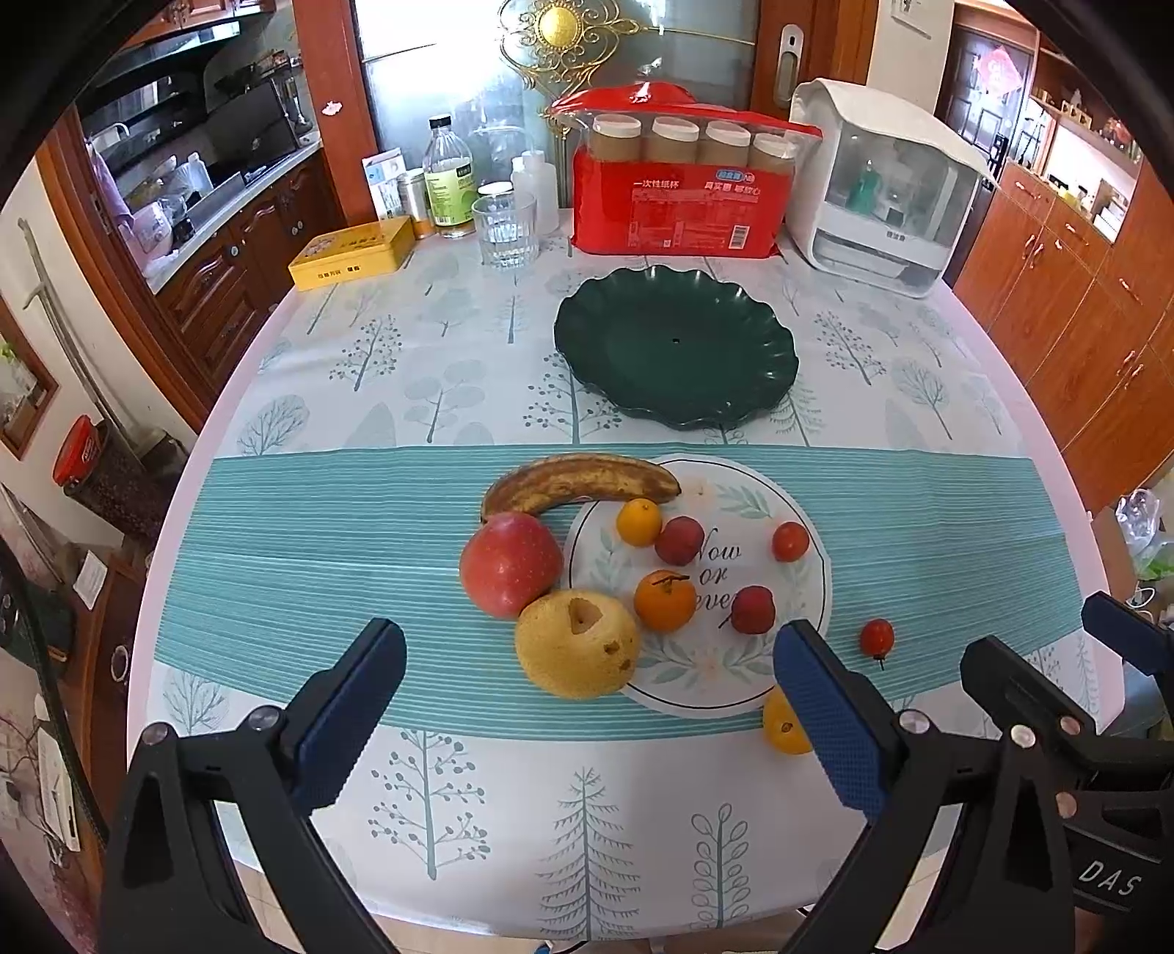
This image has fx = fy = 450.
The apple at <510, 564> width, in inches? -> around 2.5 inches
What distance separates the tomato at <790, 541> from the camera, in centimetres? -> around 29.9 centimetres
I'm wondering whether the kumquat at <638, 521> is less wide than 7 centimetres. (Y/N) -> Y
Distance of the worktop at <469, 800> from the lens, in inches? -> around 9.1 inches
